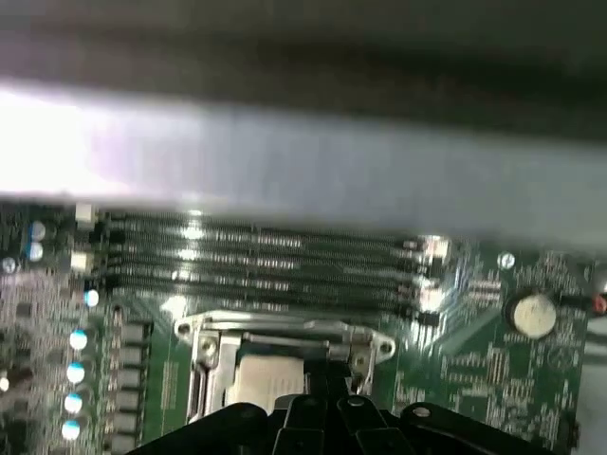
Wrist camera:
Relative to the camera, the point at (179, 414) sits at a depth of 18 cm.
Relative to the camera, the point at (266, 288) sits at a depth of 17 cm.
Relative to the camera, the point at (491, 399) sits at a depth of 18 cm.
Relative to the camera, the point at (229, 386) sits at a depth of 17 cm.
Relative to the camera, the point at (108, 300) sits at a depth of 18 cm.
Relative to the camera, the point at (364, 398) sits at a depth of 12 cm.
